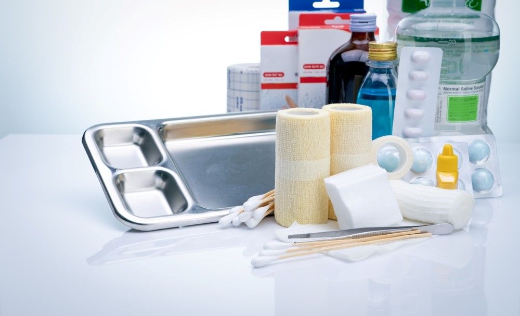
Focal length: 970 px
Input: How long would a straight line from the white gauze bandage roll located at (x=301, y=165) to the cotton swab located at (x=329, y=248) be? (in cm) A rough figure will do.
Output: The distance is about 8 cm.
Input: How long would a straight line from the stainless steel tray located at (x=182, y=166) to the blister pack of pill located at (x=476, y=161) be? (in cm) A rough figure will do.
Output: The distance is about 30 cm.
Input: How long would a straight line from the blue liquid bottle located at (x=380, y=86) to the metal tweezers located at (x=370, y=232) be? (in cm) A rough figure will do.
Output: The distance is about 19 cm.
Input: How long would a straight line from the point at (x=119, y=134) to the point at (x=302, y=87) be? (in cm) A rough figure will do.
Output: The distance is about 21 cm.
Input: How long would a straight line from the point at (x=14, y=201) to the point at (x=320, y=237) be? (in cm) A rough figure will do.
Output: The distance is about 32 cm.
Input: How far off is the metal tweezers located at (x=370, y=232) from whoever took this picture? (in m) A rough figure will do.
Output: Roughly 0.82 m.
